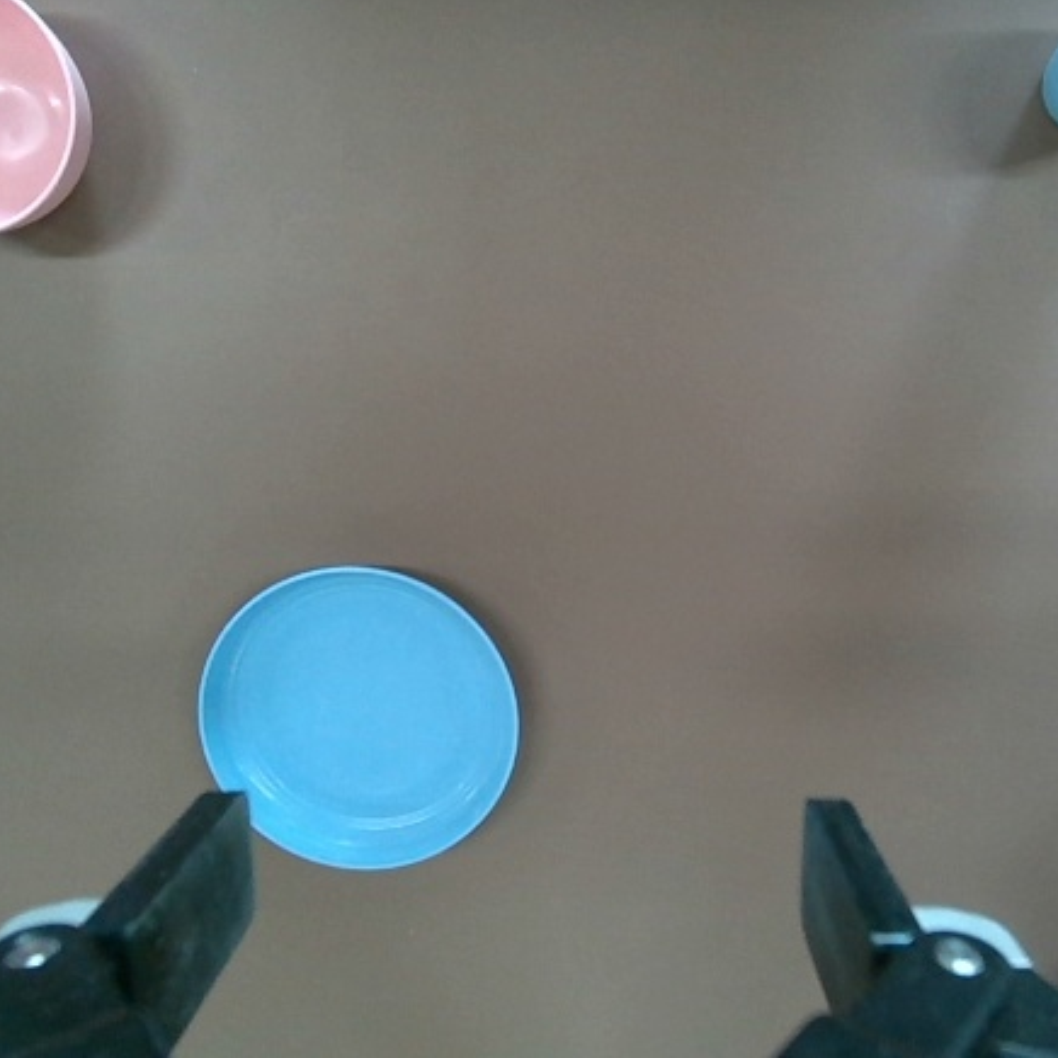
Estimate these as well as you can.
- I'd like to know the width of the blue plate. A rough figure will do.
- 20 cm
